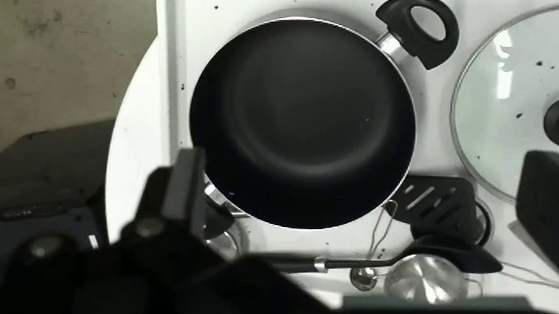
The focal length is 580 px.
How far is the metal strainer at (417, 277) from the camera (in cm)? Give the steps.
Physical span: about 10.1 cm
Endpoints: (386, 274), (467, 283)
Span in the image = sqrt((467 - 386)^2 + (283 - 274)^2) = 81 px
Distance from the camera = focal length * physical span / span in the image = 580 * 10.1 / 81 = 72.3 cm
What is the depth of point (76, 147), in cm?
155.5
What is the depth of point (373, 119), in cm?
70.6
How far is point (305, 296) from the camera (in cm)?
9.2
